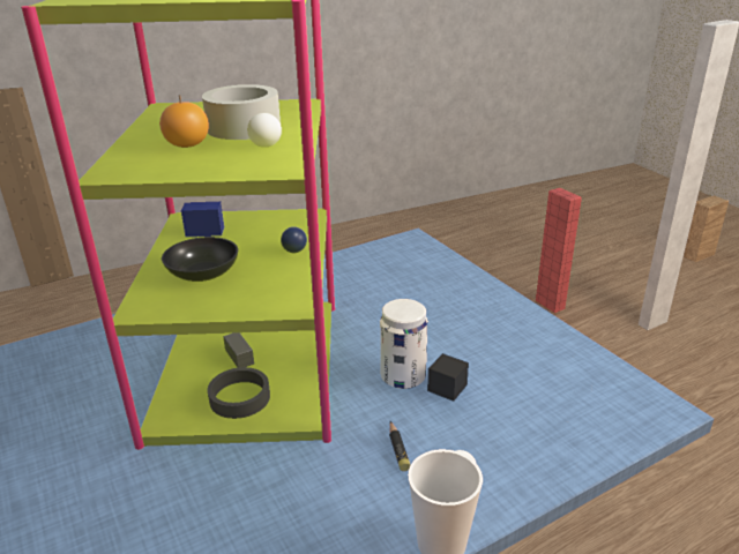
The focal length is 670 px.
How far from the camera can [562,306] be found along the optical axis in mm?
2823

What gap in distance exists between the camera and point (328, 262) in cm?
120.2

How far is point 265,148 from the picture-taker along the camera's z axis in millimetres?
857

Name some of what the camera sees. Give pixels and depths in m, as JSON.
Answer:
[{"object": "ball", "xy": [263, 129], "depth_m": 0.831}, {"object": "block", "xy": [202, 218], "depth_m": 1.053}, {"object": "cup", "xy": [445, 486], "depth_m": 0.798}]

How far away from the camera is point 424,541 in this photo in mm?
766

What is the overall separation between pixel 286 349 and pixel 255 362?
0.060m

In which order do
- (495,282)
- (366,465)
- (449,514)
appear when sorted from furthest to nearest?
(495,282), (366,465), (449,514)

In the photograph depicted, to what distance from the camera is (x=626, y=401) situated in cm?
101.8

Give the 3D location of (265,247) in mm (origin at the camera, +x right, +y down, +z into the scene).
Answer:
(-161, -45, 1031)

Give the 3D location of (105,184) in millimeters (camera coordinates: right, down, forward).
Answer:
(-299, -105, 758)

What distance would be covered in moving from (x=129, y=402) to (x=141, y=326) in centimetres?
12.5

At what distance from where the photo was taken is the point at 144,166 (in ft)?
2.642

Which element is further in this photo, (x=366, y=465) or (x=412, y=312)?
(x=412, y=312)

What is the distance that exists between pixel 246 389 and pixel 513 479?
0.418 m

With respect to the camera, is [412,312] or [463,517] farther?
[412,312]

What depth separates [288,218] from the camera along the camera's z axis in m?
1.122

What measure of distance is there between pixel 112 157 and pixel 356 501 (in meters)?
0.534

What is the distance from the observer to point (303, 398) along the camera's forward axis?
3.312ft
